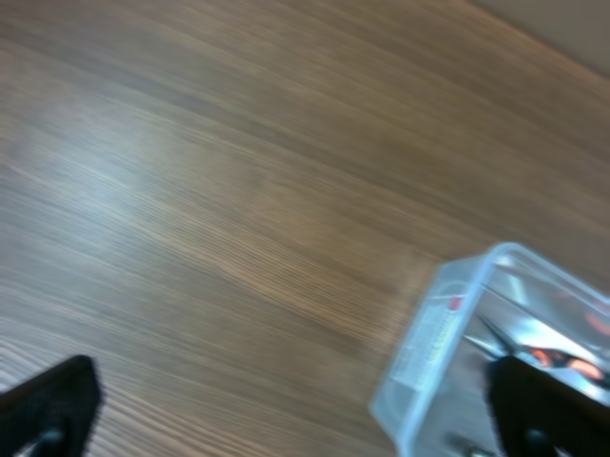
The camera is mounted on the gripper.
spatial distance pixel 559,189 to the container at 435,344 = 0.255 meters
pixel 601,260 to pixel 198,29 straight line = 0.479 meters
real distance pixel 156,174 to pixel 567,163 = 0.427 meters
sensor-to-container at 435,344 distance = 0.311 meters
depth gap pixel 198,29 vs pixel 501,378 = 0.305 meters
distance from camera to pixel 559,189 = 0.443 meters
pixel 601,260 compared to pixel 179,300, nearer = pixel 179,300
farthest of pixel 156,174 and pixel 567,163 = pixel 567,163
